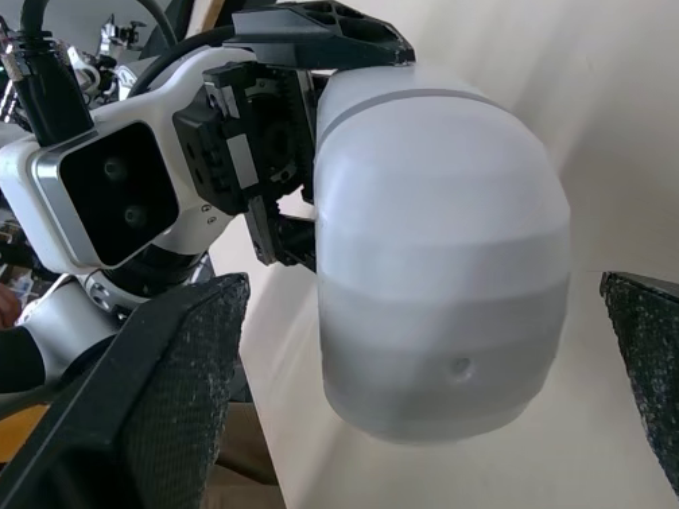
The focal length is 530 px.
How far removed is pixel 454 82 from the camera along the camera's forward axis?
0.11m

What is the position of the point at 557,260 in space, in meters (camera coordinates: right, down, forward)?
(0.034, 0.001, 0.081)

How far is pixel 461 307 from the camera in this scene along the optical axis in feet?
0.25

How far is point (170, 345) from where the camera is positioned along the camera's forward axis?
7.0cm

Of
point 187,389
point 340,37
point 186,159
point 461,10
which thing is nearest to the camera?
point 187,389

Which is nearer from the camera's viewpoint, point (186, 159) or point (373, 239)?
point (373, 239)

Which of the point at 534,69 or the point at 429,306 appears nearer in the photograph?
the point at 429,306

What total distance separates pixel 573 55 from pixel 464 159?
159 mm

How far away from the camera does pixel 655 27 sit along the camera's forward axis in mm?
177

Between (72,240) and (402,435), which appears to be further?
(72,240)

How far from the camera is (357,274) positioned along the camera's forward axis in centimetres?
8.6

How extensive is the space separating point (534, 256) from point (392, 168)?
0.086ft

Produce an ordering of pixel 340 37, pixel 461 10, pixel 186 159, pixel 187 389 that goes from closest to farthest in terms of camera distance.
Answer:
pixel 187 389
pixel 340 37
pixel 186 159
pixel 461 10

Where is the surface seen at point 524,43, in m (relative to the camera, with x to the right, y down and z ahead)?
(0.087, -0.099, 0.242)

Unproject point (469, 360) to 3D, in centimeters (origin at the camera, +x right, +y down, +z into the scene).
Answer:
(2.0, 1.6, 7.9)

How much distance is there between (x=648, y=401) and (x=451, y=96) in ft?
0.21

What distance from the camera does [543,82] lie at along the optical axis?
0.730 ft

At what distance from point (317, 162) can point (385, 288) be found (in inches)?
1.21

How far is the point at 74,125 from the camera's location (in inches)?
6.51

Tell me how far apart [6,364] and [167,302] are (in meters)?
0.33

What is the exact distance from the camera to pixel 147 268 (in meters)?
0.31

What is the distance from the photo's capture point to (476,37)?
0.28m

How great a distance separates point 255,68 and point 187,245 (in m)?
0.15
